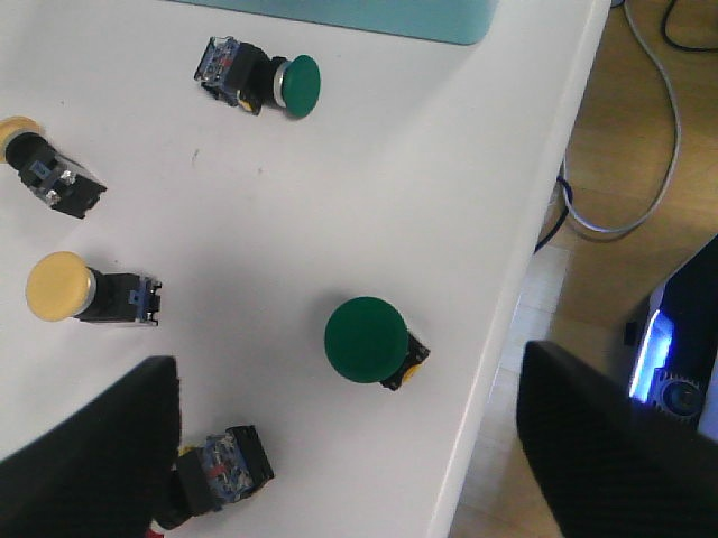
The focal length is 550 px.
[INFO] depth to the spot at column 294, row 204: 353 millimetres
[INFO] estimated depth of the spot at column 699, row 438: 74 millimetres
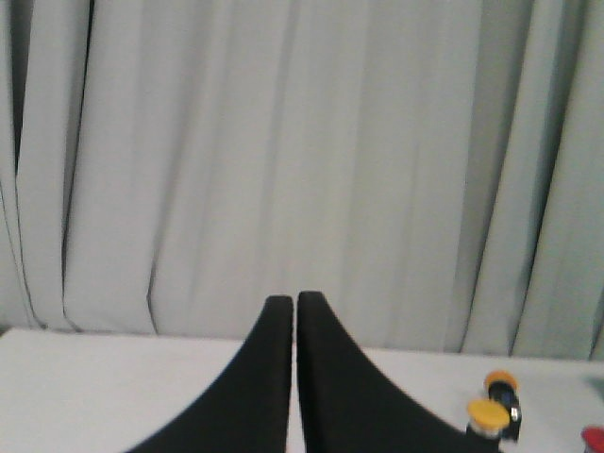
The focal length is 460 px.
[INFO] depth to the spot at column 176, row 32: 573 millimetres
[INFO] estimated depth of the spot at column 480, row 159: 641 millimetres
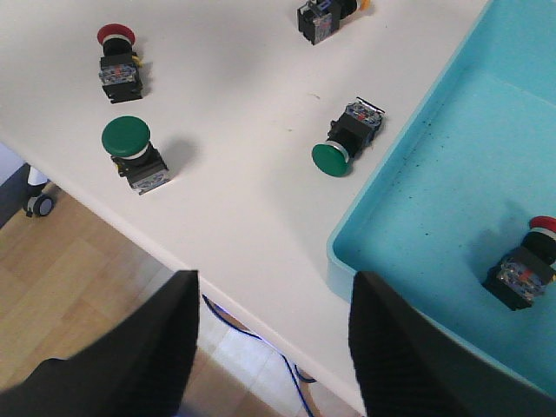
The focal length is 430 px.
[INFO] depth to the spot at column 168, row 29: 494 millimetres
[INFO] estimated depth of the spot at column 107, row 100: 452 millimetres
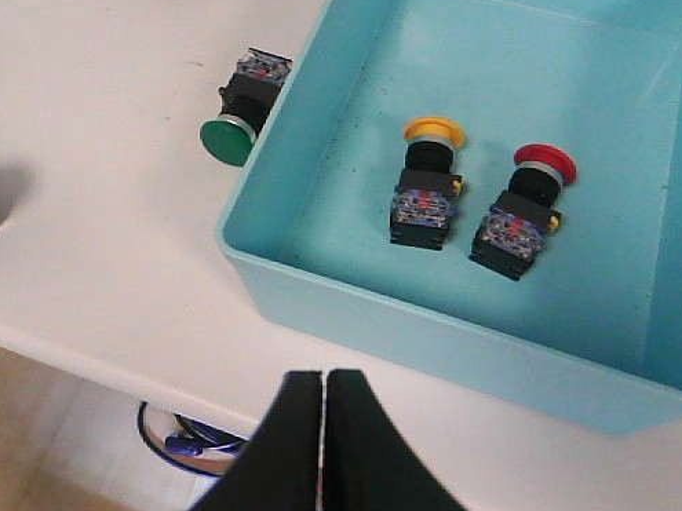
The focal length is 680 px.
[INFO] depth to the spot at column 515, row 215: 395 millimetres
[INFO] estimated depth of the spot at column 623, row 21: 497 millimetres
